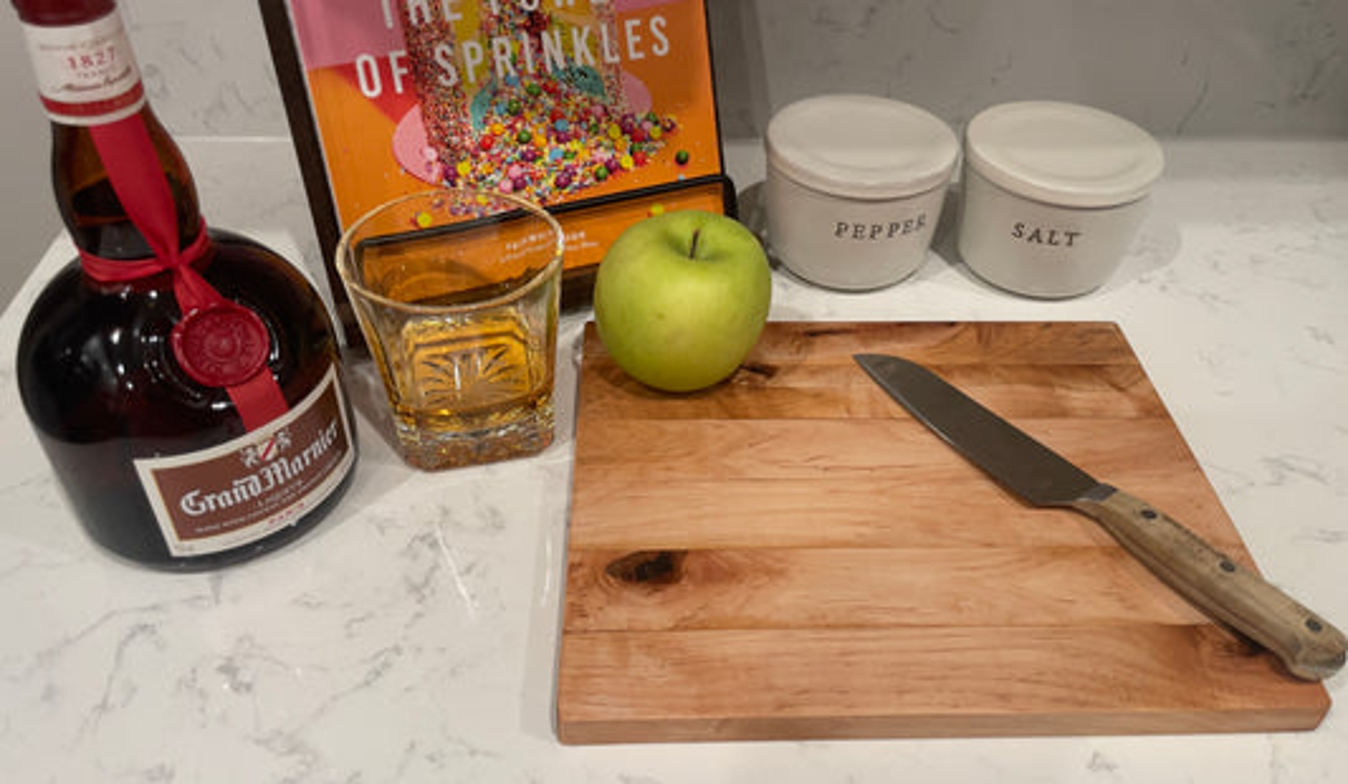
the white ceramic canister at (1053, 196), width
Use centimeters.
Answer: 10.4
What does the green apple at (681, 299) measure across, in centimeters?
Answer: 8.1
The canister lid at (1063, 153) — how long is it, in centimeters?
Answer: 10.2
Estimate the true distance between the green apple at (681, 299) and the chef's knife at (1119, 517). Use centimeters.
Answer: 21.7
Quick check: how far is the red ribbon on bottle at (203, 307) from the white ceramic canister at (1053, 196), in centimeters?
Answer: 41.5
